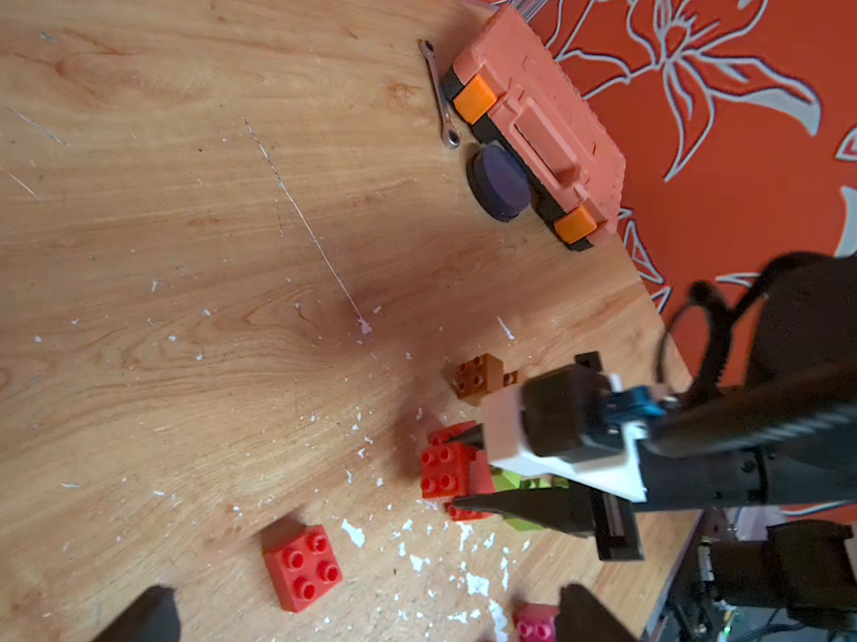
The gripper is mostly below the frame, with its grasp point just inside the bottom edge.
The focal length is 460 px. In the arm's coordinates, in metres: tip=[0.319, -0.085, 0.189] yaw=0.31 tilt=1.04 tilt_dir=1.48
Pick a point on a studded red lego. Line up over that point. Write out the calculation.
Studded red lego: pixel (303, 564)
Where the gripper would land: (174, 596)
Gap right in the image ≈ 0.062 m
Gap up in the image ≈ 0.014 m
Image right, in the arm's axes = (cos(yaw), sin(yaw)) = (cos(0.31), sin(0.31)) = (0.952, 0.305)
Image up, in the arm's axes = (-sin(yaw), cos(yaw)) = (-0.305, 0.952)
Move = gap right * image right + gap up * image up = 0.062 * (0.952, 0.305) + 0.014 * (-0.305, 0.952) = (0.055, 0.032) m
Target = tip + move = (0.319, -0.085) + (0.055, 0.032) = (0.374, -0.053) m
Distance to move = sqrt(0.055^2 + 0.032^2) = 0.064 m
Lined up before the move (within 0.02 m)? 0.064 >= 0.02, so no
